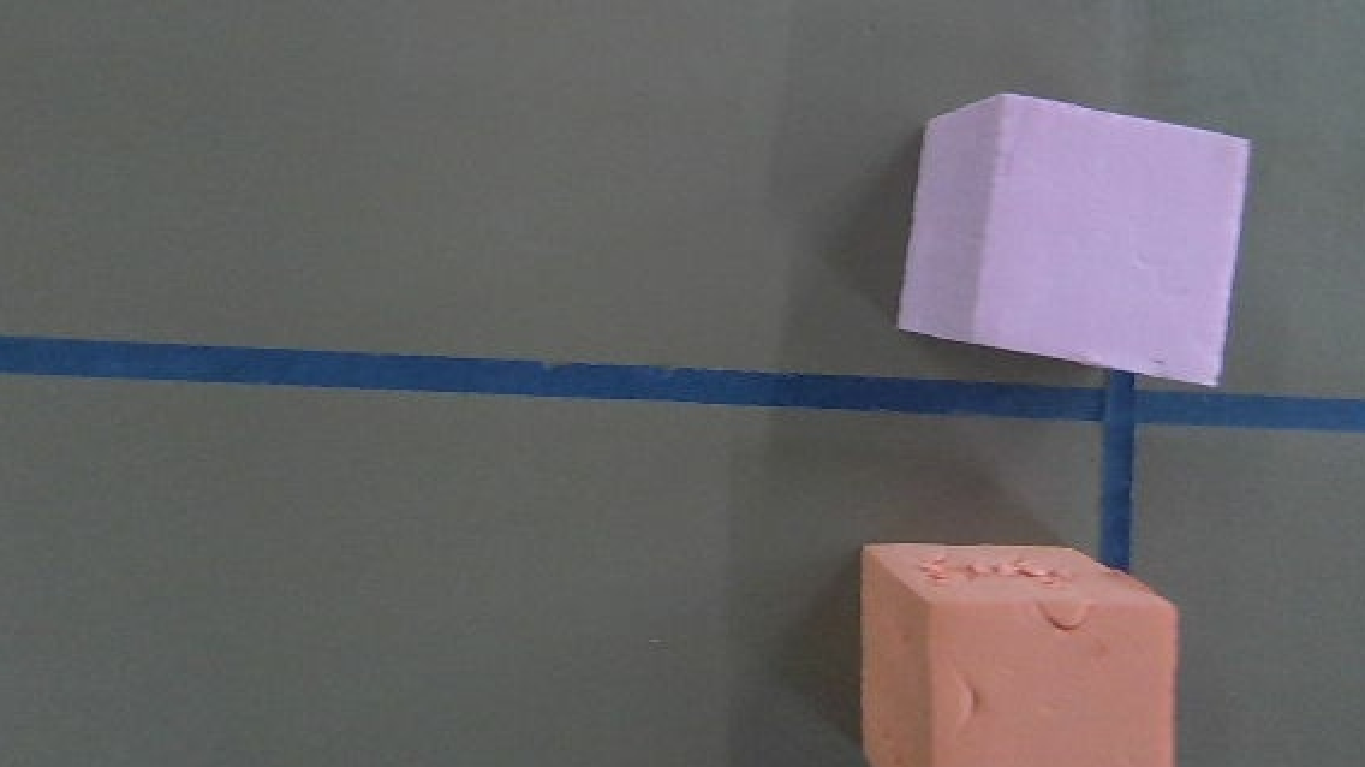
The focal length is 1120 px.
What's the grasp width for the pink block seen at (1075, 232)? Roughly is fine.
Around 58 mm.
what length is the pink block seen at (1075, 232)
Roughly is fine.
Around 82 mm.
